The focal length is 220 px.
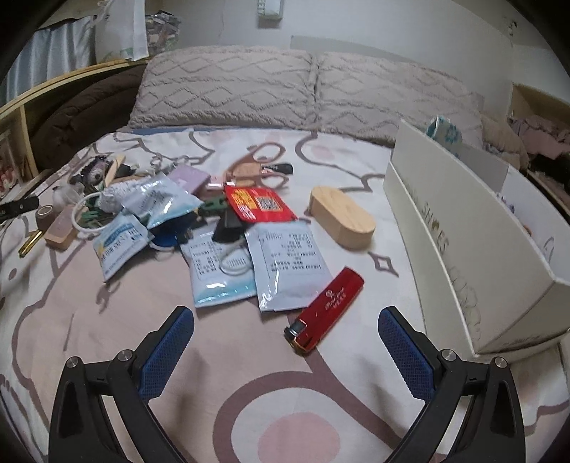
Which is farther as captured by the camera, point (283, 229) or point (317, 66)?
point (317, 66)

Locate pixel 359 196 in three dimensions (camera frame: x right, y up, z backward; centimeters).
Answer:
(10.3, 7.0, -29.6)

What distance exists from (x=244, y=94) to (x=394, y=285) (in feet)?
2.171

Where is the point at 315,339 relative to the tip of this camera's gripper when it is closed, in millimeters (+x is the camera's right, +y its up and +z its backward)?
(18, -26, -7)

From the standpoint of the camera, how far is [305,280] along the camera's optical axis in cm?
16.9

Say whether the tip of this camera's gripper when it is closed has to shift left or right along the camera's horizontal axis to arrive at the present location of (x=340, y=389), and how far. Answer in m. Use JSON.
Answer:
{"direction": "right", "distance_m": 0.032}

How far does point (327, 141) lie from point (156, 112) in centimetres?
59.0

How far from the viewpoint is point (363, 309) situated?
164 mm

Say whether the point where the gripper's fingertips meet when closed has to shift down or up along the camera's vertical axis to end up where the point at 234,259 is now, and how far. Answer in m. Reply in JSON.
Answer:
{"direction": "up", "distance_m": 0.024}

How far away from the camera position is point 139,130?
0.485 metres

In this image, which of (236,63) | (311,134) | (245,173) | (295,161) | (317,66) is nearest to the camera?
(245,173)

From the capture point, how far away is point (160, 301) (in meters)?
0.152

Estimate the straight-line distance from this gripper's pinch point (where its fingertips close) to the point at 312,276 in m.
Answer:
0.050

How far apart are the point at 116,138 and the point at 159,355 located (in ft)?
2.089

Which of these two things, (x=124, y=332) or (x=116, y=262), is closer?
(x=124, y=332)

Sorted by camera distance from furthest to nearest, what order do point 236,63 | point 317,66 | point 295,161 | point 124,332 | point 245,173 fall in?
point 317,66 > point 236,63 > point 295,161 > point 245,173 > point 124,332

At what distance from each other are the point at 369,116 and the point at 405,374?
694mm

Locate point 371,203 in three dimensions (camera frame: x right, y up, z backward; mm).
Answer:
(118, 59, -288)

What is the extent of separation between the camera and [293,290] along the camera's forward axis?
16.2cm

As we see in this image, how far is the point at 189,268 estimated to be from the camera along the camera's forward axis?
7.12 inches

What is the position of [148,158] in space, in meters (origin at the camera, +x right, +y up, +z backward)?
(-0.291, 0.183, -0.370)

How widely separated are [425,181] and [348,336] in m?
0.172

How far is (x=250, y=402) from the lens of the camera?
0.348 feet

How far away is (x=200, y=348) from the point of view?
0.424 feet

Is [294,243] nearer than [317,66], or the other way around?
[294,243]

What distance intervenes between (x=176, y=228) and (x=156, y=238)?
2.3 centimetres

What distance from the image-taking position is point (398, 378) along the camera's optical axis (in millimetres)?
118
